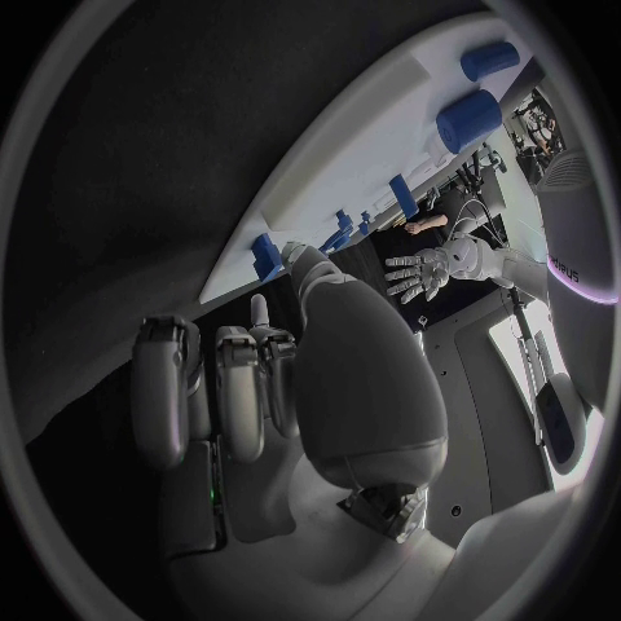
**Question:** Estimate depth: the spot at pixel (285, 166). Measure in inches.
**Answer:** 3.1

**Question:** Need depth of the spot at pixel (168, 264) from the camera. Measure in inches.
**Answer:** 3.4

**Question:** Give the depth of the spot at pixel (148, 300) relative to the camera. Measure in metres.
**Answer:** 0.095

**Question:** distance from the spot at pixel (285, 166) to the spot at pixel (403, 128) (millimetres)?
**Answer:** 70

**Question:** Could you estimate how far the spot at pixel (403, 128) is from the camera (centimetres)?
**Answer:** 6.9

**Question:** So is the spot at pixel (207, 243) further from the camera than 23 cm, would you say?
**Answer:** no

